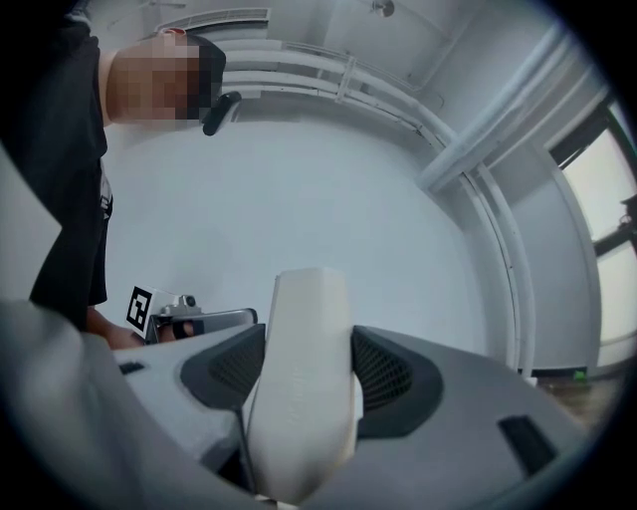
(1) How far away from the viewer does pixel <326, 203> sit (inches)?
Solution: about 32.8 inches
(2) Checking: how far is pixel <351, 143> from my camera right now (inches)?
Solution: about 44.3 inches
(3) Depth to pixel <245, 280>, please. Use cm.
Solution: about 59.9 centimeters
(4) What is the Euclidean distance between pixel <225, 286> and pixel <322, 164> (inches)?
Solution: about 36.7 inches
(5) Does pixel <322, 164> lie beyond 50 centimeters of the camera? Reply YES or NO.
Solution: YES
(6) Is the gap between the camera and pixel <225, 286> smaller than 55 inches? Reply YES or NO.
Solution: YES
